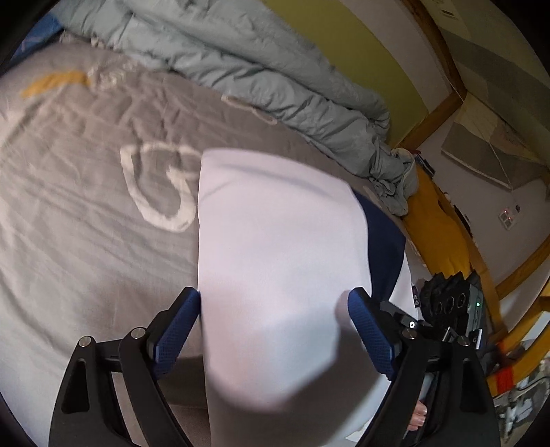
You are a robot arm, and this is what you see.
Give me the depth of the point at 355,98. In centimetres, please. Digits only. 57.0
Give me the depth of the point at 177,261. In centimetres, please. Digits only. 14.7
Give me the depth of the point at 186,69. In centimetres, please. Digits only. 34.0
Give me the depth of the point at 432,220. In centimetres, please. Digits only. 70.3
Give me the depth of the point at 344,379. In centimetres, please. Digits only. 10.6
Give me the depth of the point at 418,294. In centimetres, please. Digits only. 41.1
